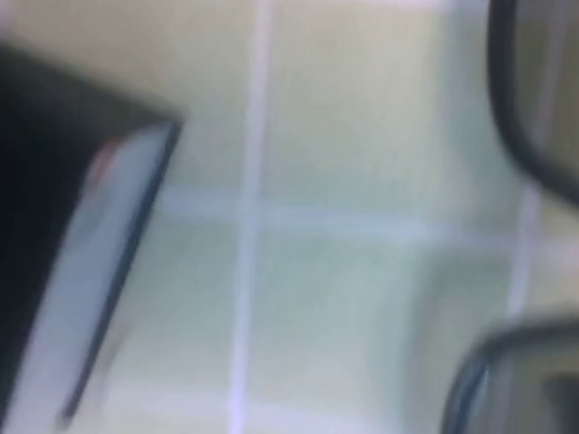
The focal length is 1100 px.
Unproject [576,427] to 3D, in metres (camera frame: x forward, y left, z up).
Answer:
(0.101, -0.026, -0.019)

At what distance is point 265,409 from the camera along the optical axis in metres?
0.206

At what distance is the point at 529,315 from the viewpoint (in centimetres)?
19.1

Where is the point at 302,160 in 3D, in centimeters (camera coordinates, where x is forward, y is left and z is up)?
(19.4, -0.2, 1.0)

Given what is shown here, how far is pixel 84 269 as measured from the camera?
0.181 metres

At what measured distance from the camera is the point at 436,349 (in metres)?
0.196

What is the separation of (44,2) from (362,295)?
77mm

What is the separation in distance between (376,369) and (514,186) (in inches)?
1.65

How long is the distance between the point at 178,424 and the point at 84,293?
3.9 centimetres

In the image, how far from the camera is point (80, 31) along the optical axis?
0.653 ft

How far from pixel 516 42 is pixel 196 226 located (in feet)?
0.214

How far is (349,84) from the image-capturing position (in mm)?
189

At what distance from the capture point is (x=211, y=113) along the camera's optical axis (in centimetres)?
19.6

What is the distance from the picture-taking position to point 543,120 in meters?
0.183

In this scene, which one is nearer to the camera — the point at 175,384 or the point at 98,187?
the point at 98,187

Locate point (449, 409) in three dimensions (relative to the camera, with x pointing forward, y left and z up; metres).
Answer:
(0.192, -0.028, -0.034)

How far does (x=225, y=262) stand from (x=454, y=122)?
4.9 cm

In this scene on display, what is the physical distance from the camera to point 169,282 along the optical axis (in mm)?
205

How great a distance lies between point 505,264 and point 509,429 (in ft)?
0.101

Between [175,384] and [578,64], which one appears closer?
[578,64]
